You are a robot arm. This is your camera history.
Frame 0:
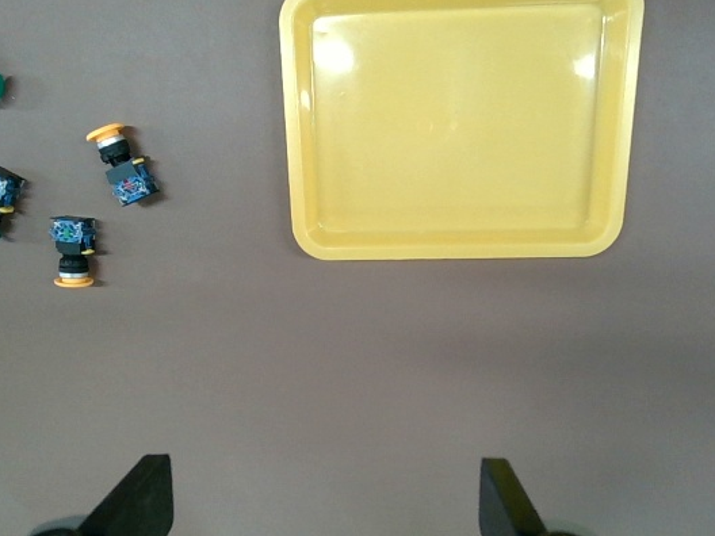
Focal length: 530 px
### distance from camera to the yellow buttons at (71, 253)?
57.0 cm

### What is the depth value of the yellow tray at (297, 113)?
52.2 cm

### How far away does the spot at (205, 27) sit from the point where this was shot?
52.8 cm

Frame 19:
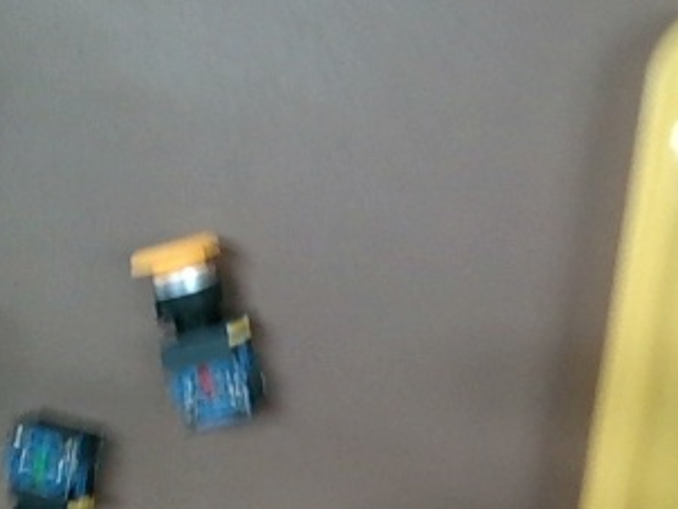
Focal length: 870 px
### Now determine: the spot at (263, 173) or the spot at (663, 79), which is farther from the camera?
the spot at (263, 173)

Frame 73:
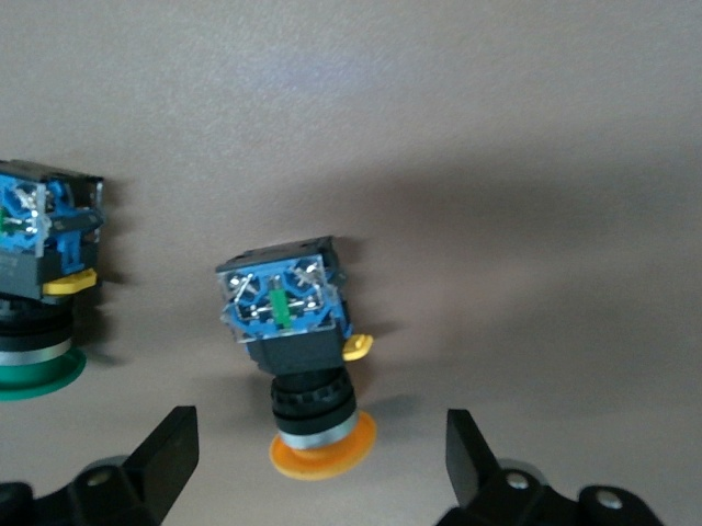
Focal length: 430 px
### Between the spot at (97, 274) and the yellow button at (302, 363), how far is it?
9.0 cm

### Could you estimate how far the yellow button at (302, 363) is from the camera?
13.4 cm

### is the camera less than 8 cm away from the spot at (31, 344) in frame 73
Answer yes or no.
no

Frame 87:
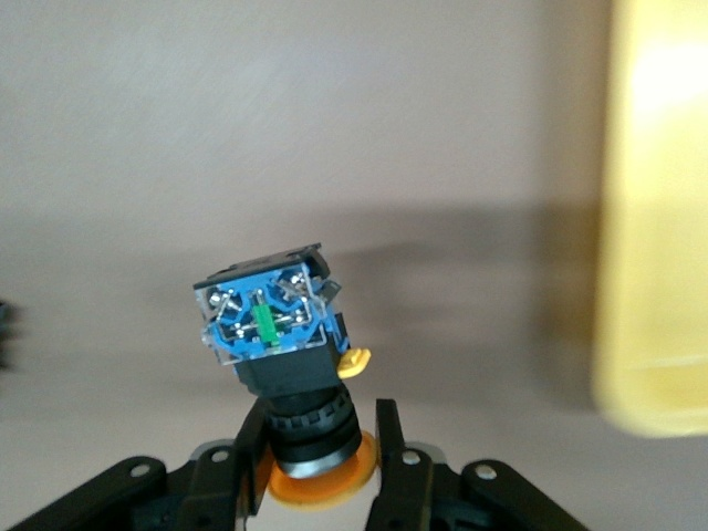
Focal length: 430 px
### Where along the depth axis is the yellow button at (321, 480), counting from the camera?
13.1 cm

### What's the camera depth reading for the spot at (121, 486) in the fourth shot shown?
10.2 cm

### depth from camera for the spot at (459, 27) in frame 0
50.9 cm

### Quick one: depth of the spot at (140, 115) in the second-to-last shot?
14.3 cm

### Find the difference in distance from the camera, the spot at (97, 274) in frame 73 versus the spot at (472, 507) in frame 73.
7.0 cm

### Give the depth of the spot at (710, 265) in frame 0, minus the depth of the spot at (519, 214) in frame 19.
17.1 cm

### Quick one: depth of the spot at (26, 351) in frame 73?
14.0 cm

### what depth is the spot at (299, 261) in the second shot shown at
39.8 cm

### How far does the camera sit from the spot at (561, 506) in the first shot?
63.1 cm

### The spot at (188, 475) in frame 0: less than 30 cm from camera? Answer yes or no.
no

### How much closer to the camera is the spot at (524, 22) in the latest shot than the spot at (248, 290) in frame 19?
21.6 cm

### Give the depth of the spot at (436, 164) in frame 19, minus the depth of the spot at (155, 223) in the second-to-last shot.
22.7 cm

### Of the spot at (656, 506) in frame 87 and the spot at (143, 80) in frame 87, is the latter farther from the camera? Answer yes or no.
no

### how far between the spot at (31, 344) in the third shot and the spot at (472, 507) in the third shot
14.4 cm

